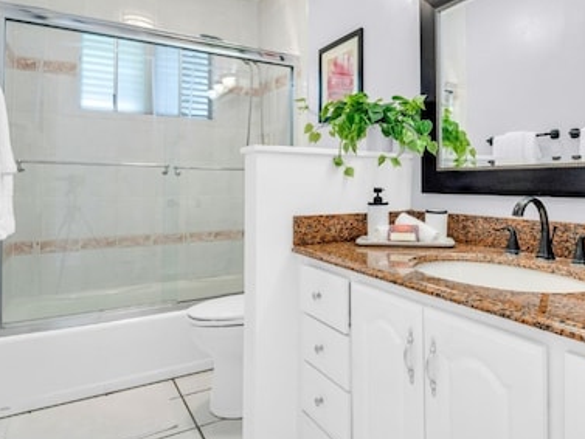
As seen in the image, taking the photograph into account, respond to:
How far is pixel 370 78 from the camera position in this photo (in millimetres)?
2050

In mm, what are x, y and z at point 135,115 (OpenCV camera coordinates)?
(-993, -685, 2934)

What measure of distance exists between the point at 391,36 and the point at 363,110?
1.83ft

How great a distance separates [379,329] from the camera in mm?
1084

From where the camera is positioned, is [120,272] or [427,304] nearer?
[427,304]

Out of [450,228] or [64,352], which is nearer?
[450,228]

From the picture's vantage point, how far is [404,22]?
5.96ft

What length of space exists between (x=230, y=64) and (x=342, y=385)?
241 cm

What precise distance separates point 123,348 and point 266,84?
6.23 feet

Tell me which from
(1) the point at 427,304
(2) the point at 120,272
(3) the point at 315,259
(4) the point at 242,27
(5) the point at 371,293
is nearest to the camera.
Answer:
(1) the point at 427,304

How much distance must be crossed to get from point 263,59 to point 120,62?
876 mm

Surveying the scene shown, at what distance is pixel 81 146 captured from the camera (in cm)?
279

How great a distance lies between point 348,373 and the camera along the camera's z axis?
4.00ft

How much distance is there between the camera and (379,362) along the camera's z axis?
1089 mm

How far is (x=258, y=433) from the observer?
1475 millimetres

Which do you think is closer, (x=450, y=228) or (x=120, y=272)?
(x=450, y=228)

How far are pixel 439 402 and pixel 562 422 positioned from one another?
11.2 inches

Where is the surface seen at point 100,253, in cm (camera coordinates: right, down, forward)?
(-117, 21, 288)

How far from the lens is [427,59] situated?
166cm

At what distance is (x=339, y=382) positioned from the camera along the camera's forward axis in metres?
1.27

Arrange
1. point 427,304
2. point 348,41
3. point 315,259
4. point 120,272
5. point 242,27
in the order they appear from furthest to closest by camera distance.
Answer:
point 242,27 → point 120,272 → point 348,41 → point 315,259 → point 427,304

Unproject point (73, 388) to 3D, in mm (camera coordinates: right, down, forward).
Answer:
(-1006, 794, 2217)

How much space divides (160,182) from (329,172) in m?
1.69
